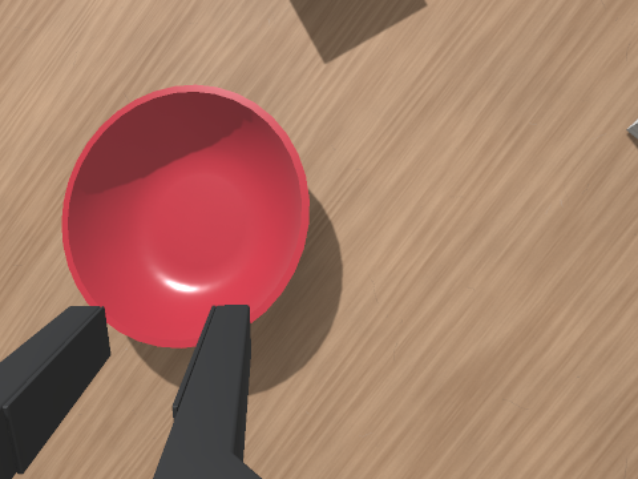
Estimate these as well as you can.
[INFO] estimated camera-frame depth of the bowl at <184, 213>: 19.5cm.
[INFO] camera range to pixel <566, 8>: 18.9cm.
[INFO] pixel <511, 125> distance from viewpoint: 18.6cm.
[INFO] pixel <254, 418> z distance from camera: 18.5cm.
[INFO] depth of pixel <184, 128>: 19.0cm.
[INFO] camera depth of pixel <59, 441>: 19.5cm.
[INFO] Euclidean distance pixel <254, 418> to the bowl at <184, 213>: 9.6cm.
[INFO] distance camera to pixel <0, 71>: 22.1cm.
